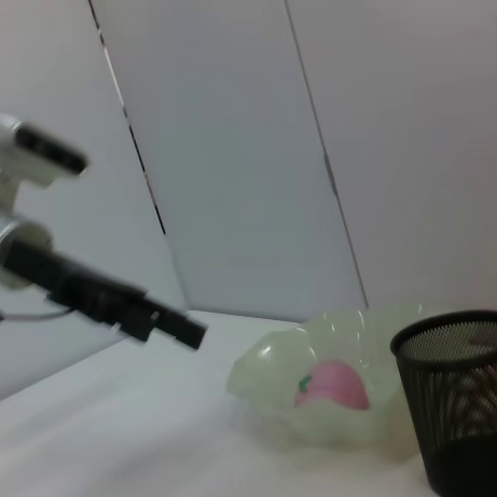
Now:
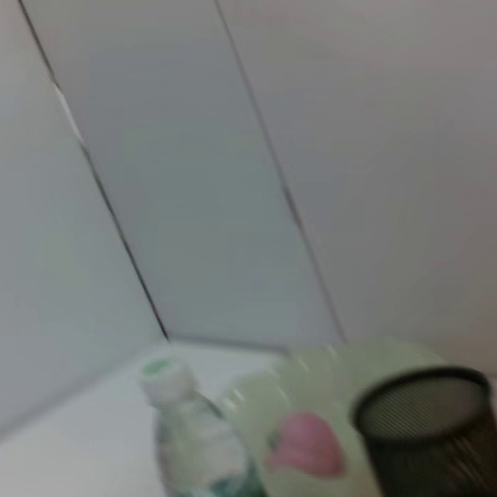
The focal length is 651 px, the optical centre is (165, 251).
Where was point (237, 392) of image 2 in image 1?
[268, 343]
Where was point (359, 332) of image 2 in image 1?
[387, 299]
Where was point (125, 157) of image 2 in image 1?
[168, 124]
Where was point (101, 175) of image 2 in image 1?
[141, 141]
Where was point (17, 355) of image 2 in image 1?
[49, 307]
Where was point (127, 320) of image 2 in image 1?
[154, 284]
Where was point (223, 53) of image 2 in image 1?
[279, 22]
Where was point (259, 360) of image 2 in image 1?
[283, 326]
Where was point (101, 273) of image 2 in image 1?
[133, 236]
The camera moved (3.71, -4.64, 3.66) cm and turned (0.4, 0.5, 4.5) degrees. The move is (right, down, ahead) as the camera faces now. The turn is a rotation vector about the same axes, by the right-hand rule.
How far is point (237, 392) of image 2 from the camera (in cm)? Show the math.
Match in image 1: (268, 343)
Lens distortion: small
Corrected for the turn = (268, 343) rotated by (-0.4, -0.5, -4.5) degrees = (269, 339)
Parallax in y = 339 - 392 = -53 px
Pixels from centre = 339 - 251 = 88 px
Depth = (focal length * move down - pixels from centre * move ahead) / parallax = (651 * (-4.64) - 88 * 3.66) / (-53) = (-3020.64 - 322.08) / (-53) = -3342.72 / (-53) = 63.1 cm
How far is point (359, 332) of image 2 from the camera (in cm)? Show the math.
Match in image 1: (387, 299)
Lens distortion: small
Corrected for the turn = (387, 299) rotated by (-0.4, -0.5, -4.5) degrees = (384, 286)
Parallax in y = 286 - 332 = -46 px
Pixels from centre = 286 - 251 = 35 px
Depth = (focal length * move down - pixels from centre * move ahead) / parallax = (651 * (-4.64) - 35 * 3.66) / (-46) = (-3020.64 - 128.1) / (-46) = -3148.74 / (-46) = 68.5 cm
